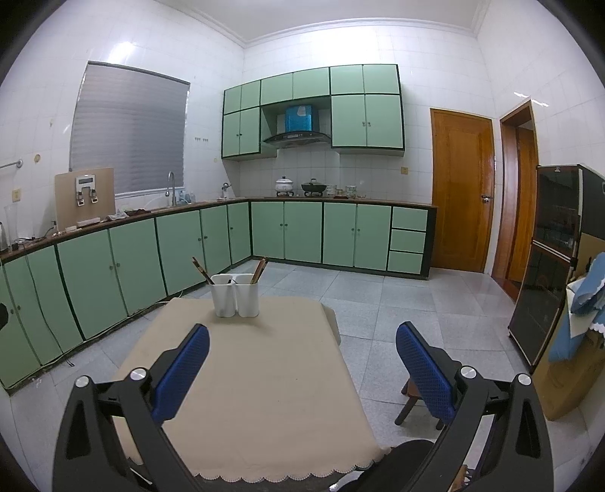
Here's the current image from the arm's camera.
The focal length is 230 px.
In this photo, of the white two-compartment utensil holder near (235, 295) and the spot at pixel (406, 244), the more distant one is the spot at pixel (406, 244).
The camera is separated from the beige cloth near (257, 378) by 0.46 metres.
Of the spot at pixel (123, 328) and the spot at pixel (372, 222), the shallower in depth is the spot at pixel (123, 328).
From where the picture was taken, the spot at pixel (306, 360) is about 0.53 metres away.
